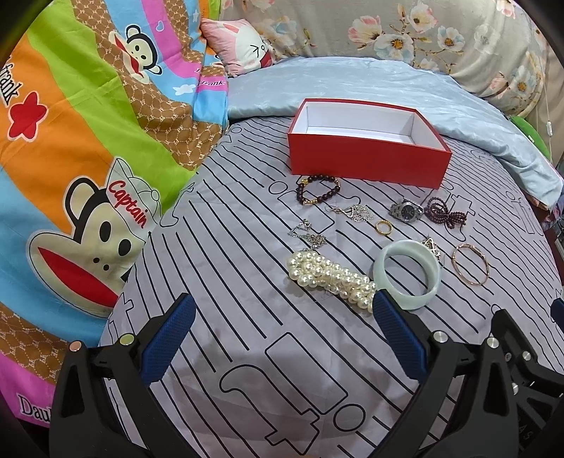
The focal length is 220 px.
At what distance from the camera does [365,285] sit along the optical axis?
0.173m

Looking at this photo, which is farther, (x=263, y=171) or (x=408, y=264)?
(x=263, y=171)

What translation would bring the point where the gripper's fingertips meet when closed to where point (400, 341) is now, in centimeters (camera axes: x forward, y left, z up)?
(-5.6, -5.2, -1.4)

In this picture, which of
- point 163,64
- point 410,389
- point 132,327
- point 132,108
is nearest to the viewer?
point 410,389

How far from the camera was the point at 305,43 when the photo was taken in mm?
839

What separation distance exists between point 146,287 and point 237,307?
11.5 centimetres

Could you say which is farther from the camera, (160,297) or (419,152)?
(419,152)

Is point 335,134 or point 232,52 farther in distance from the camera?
point 232,52

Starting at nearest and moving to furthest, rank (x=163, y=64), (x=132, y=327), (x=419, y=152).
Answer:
(x=132, y=327)
(x=419, y=152)
(x=163, y=64)

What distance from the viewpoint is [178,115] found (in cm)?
39.6

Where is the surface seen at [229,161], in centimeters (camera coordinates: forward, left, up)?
(34.8, 8.9, 11.3)

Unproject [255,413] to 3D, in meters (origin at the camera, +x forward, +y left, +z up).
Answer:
(0.125, 0.021, -0.147)

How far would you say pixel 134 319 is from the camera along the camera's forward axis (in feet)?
0.598

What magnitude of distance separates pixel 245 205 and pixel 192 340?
172 millimetres

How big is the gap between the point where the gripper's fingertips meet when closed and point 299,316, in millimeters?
68

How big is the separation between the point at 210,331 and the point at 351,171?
259 mm

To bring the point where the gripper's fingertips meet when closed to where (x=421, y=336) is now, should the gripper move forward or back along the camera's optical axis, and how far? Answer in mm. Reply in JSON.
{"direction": "back", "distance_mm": 65}

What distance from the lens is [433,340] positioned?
60 mm

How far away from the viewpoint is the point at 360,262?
20.8 cm

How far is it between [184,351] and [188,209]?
186 millimetres

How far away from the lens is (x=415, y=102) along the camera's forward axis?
0.438 meters

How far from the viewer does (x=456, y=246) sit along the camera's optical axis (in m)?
0.201

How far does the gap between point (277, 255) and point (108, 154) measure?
0.279 m

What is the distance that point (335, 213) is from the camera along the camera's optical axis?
0.254m

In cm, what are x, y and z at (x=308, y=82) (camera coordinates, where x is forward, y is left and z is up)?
(55.3, -8.0, 44.7)

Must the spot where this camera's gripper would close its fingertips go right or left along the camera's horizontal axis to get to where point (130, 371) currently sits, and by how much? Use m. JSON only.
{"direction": "left", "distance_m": 0.049}
